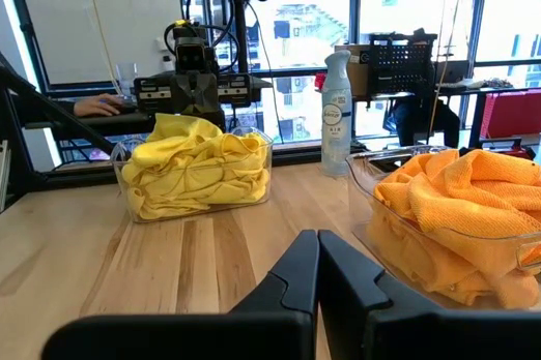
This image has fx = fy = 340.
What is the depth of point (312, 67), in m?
3.299
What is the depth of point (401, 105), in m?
3.112
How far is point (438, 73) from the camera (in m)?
2.779
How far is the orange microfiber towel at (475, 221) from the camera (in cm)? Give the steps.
Physical size ≈ 15.5 cm
Edge pixels: (449, 297), (500, 154)
Apparent size = √((500 - 449)² + (297 - 154)²) = 152 px
Distance = focal length · physical size / apparent size = 340 · 15.5 / 152 = 34.7 cm
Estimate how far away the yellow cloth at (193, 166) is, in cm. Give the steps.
Physical size ≈ 21.6 cm
Edge pixels: (124, 166), (267, 166)
Apparent size = 267 - 124 = 143 px
Distance = focal length · physical size / apparent size = 340 · 21.6 / 143 = 51.4 cm
